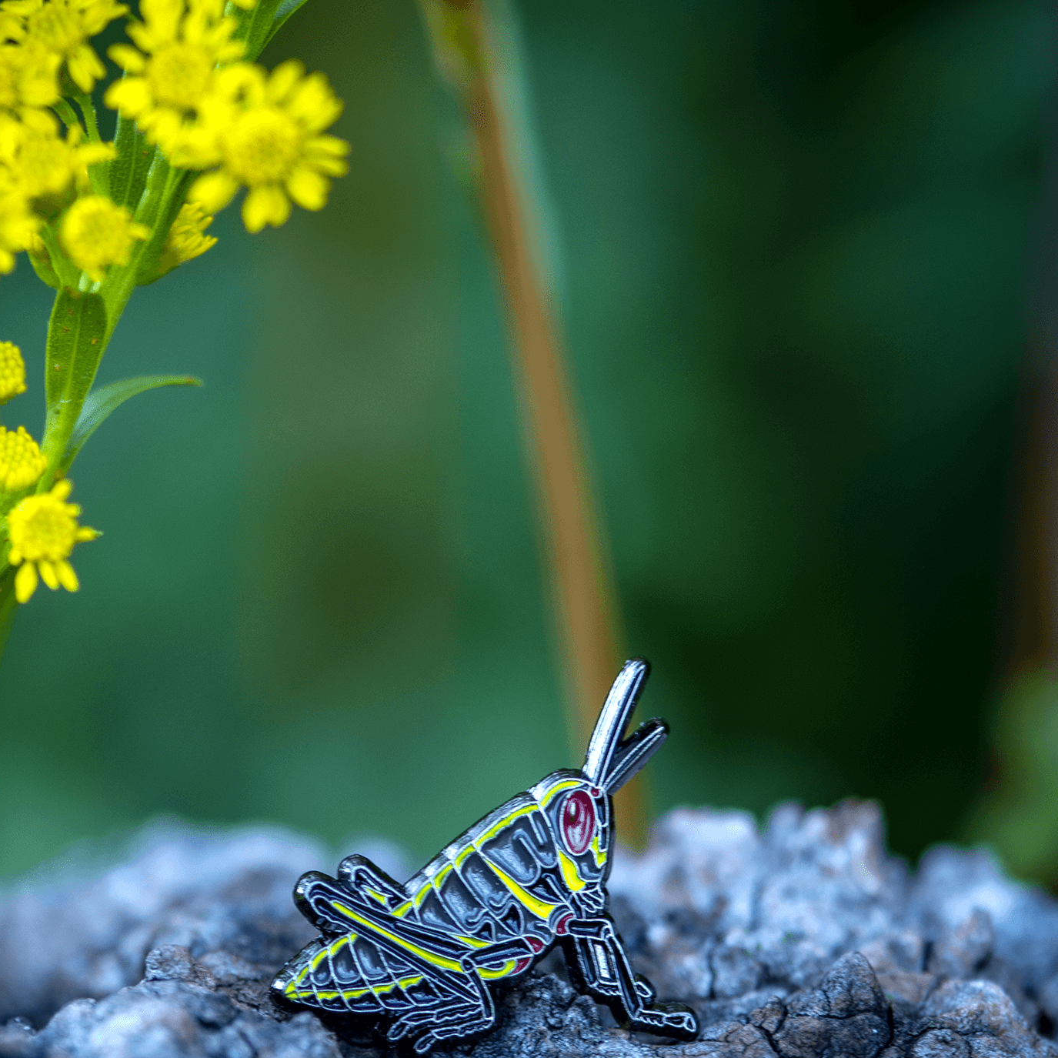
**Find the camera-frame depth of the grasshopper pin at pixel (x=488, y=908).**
11.9 centimetres

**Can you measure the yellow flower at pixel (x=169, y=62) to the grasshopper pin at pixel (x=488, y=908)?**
6.5 centimetres

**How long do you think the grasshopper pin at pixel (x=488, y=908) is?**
3.5 centimetres

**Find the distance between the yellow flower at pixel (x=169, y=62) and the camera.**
10.6 centimetres

